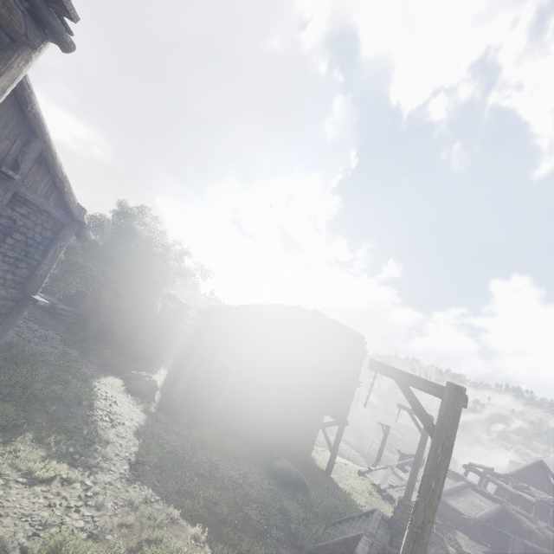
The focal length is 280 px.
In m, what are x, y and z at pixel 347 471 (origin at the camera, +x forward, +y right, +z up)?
(22.88, 5.83, -16.05)

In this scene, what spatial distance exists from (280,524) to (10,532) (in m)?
8.68

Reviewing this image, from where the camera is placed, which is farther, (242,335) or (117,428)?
(242,335)

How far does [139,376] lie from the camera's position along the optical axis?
16.9 metres

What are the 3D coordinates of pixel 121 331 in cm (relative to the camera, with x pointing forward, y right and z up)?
(2619, -1469, -511)

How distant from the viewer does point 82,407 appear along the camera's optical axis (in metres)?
11.4

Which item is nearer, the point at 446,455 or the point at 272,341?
the point at 446,455

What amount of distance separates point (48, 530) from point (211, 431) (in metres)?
10.1

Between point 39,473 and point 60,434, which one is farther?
point 60,434

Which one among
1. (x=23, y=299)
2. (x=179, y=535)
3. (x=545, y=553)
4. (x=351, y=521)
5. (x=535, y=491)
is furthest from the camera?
(x=535, y=491)

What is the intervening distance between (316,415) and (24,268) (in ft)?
60.4

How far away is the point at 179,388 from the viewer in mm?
17000

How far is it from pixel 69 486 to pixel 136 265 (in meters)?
15.2

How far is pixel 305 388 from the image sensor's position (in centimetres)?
1967

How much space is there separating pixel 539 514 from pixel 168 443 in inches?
1398

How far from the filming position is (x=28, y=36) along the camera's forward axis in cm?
509

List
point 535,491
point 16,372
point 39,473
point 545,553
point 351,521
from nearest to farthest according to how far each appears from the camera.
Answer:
1. point 39,473
2. point 16,372
3. point 351,521
4. point 545,553
5. point 535,491

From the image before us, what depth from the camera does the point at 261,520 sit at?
10.2 m

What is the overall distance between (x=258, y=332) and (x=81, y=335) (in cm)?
1584

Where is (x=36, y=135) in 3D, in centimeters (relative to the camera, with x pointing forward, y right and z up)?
(774, -671, 396)

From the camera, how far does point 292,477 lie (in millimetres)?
14828

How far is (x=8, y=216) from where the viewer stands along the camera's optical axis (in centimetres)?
793

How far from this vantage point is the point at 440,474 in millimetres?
4078
